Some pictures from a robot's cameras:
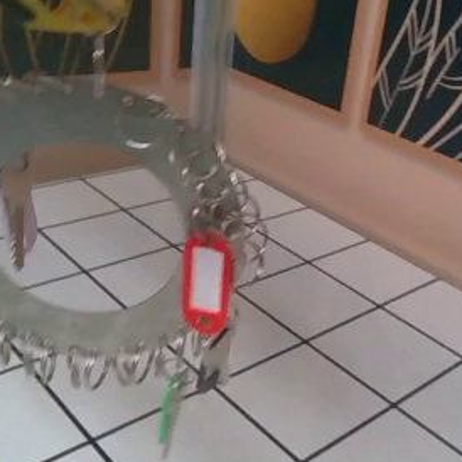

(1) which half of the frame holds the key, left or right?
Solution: left
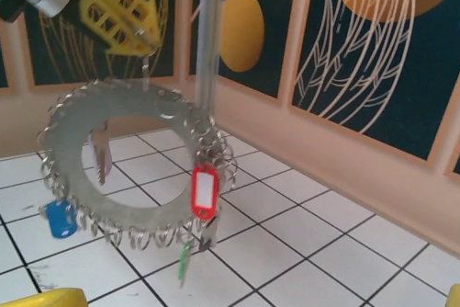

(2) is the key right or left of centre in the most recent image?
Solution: left
